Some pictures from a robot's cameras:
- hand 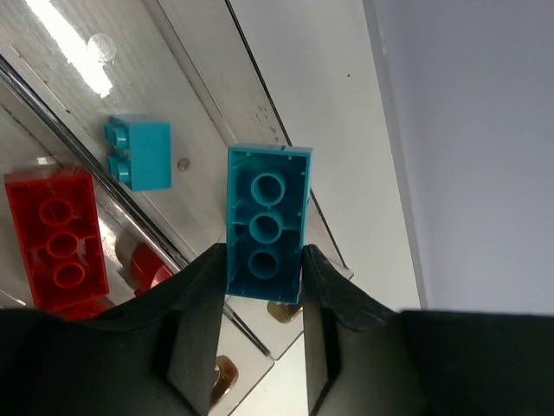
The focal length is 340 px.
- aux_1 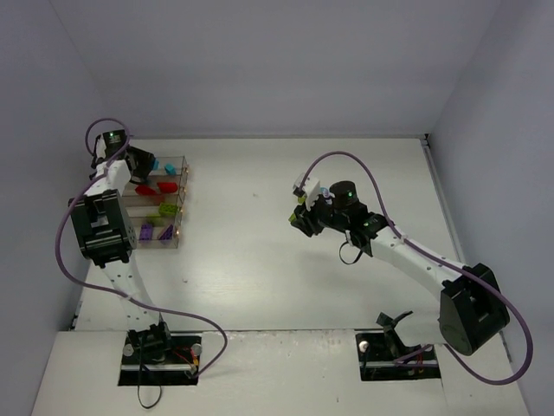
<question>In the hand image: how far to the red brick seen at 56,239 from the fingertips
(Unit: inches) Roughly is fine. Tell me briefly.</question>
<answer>approx 4 inches</answer>
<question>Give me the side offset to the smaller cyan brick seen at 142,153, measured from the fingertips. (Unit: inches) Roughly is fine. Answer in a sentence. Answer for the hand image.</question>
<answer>That's 2 inches to the left.</answer>
